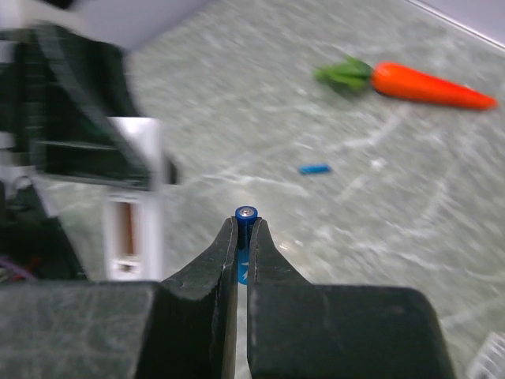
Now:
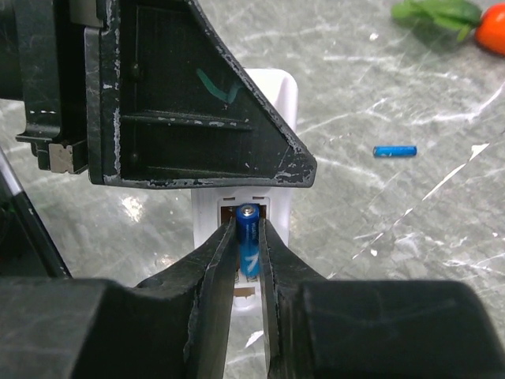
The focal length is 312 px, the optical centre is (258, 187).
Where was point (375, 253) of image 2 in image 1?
[298, 243]
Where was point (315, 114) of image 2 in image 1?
[257, 148]
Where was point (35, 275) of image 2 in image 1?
[59, 270]
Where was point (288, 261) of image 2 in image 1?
on the gripper
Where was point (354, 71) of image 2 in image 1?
[287, 116]
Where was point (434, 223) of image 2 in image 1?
[343, 218]
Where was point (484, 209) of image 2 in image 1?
[380, 205]
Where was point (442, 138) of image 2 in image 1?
[350, 158]
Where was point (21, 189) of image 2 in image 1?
[55, 214]
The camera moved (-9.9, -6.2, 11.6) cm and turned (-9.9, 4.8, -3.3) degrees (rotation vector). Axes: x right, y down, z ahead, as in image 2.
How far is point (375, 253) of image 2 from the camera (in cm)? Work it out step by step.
Same point in image 1: (298, 243)
Lens distortion: small
Corrected for the turn = (298, 243) rotated by (9.9, -4.8, 3.3) degrees = (270, 190)
Shift in x = 270 - 375 = -105 px
Pixels from centre = 270 - 258 = 12 px
Depth = (focal length * move right - pixels from centre * move ahead) / shift = (312 * (-9.9) - 12 * 11.6) / (-105) = (-3088.8 - 139.2) / (-105) = -3228 / (-105) = 30.7 cm
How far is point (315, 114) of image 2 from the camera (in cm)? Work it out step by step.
Same point in image 1: (257, 148)
Lens distortion: small
Corrected for the turn = (257, 148) rotated by (9.9, -4.8, 3.3) degrees = (234, 90)
Shift in x = 234 - 315 = -81 px
Pixels from centre = 234 - 258 = -24 px
Depth = (focal length * move right - pixels from centre * move ahead) / shift = (312 * (-9.9) - (-24) * 11.6) / (-81) = (-3088.8 - (-278.4)) / (-81) = -2810.4 / (-81) = 34.7 cm
